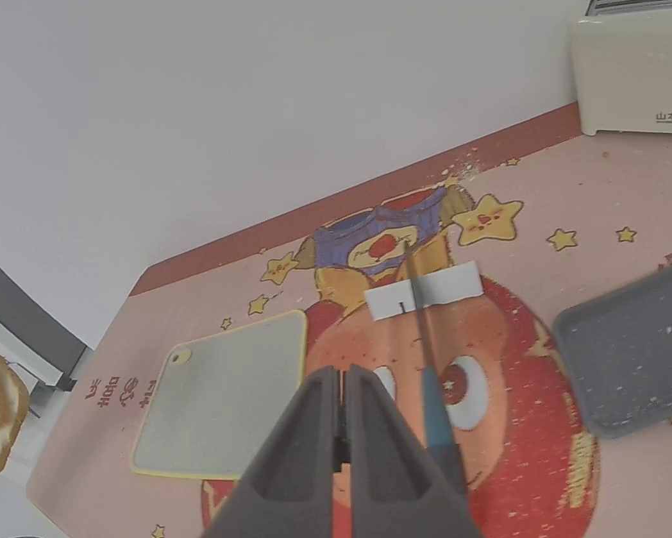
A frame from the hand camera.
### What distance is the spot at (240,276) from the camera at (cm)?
56.9 cm.

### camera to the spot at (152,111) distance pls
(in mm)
516 mm.

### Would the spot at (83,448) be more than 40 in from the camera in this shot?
Nope.

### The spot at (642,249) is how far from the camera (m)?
0.241 m.

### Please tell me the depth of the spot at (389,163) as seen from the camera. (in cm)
53.7 cm.

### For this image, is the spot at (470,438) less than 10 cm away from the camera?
Nope.

